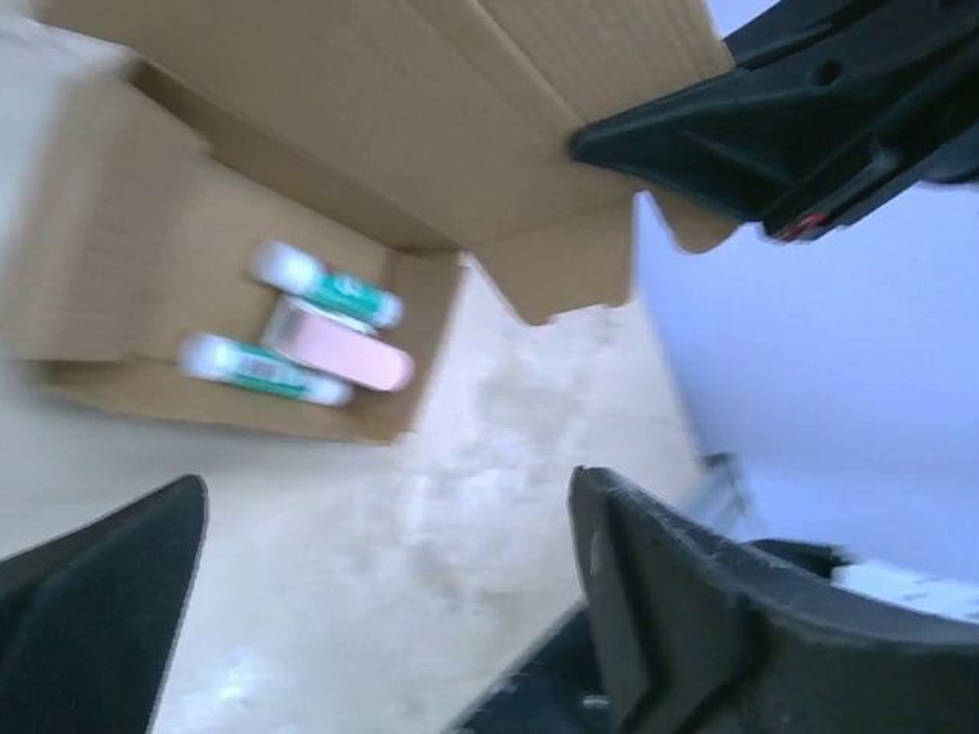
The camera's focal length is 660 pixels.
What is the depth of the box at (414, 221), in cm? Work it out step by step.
Real size ≈ 22.9 cm
Opposite edges: (25, 221), (630, 221)
Size in the image = 630 - 25 = 605 px
Depth = focal length · real size / size in the image = 660 · 22.9 / 605 = 25.0 cm
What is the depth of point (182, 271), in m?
0.277
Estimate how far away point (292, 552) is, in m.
0.319
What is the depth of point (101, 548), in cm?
9.8
